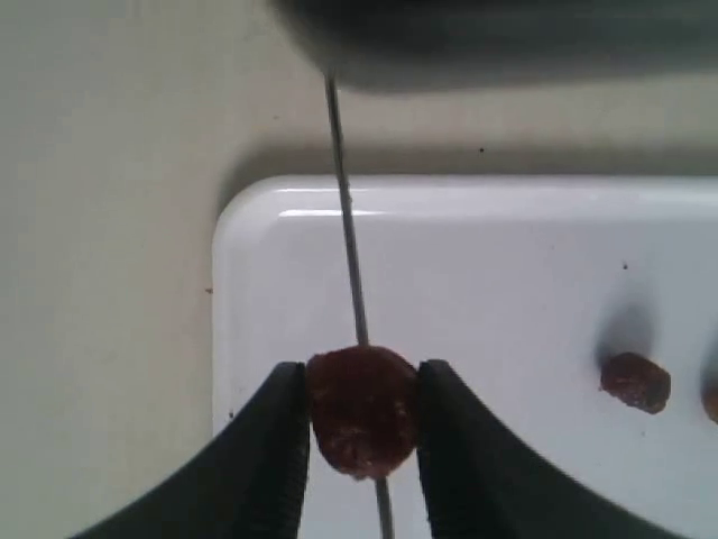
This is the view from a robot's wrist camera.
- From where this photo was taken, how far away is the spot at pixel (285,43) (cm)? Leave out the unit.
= 23.8
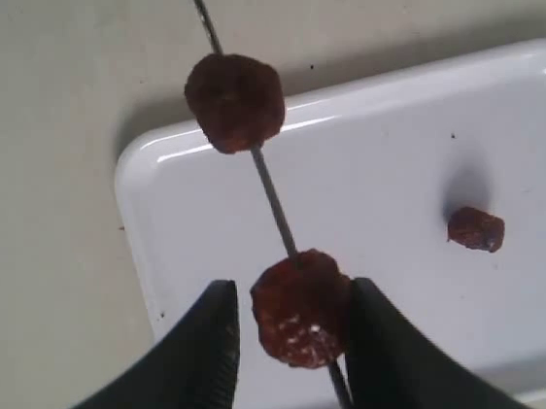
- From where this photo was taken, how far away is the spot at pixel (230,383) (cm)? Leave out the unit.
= 10.9
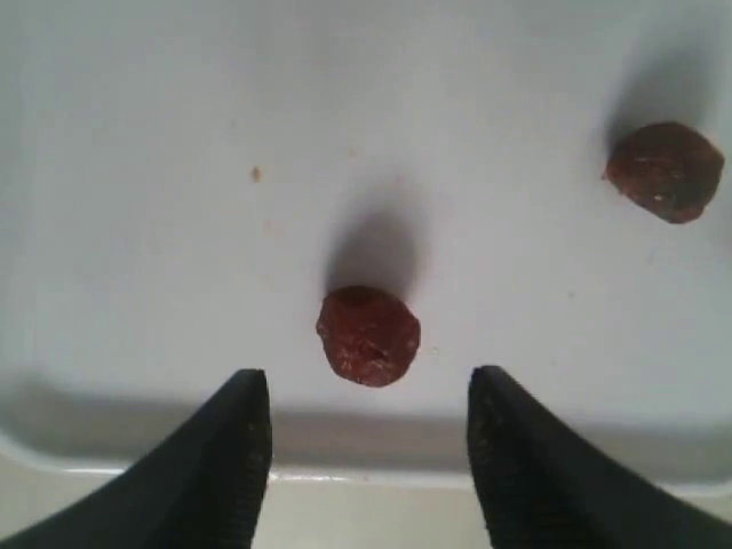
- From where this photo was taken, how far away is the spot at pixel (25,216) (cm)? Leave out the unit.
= 14.8
